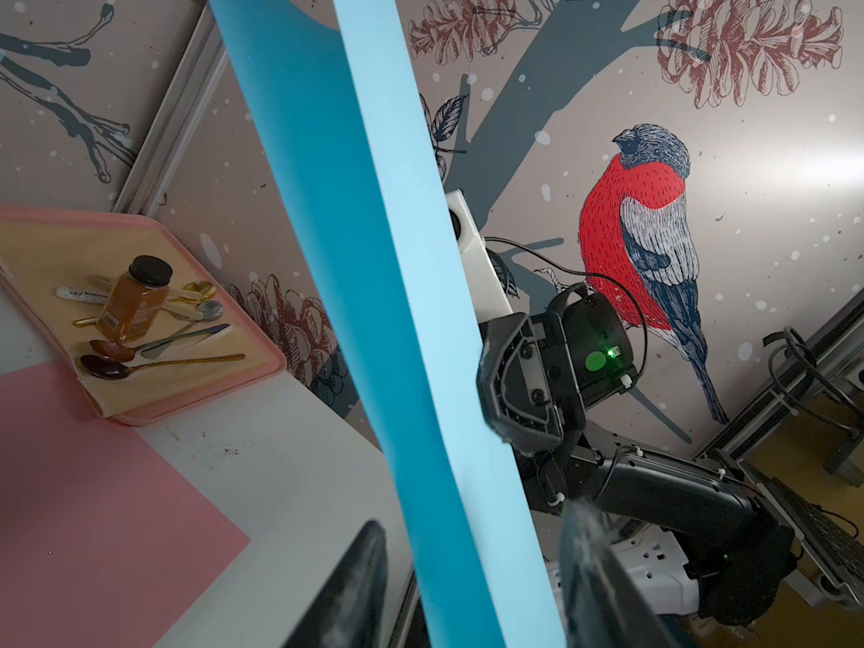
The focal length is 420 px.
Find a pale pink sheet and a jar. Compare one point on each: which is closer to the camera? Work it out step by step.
Pale pink sheet: pixel (52, 543), depth ≈ 36.0 cm
Jar: pixel (139, 292), depth ≈ 51.4 cm
Depths: 36.0 < 51.4
Answer: pale pink sheet
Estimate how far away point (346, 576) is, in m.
0.07
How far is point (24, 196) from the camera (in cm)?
60.6
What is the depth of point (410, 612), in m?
0.53
